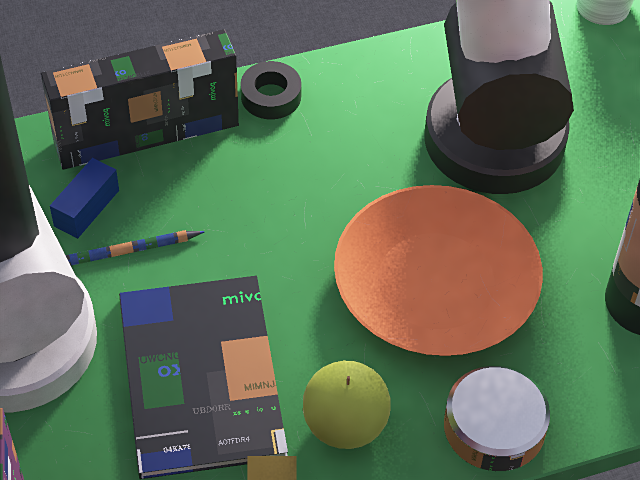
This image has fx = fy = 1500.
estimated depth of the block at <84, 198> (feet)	4.4
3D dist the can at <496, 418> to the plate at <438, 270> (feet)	0.6
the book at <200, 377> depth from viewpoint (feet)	4.2
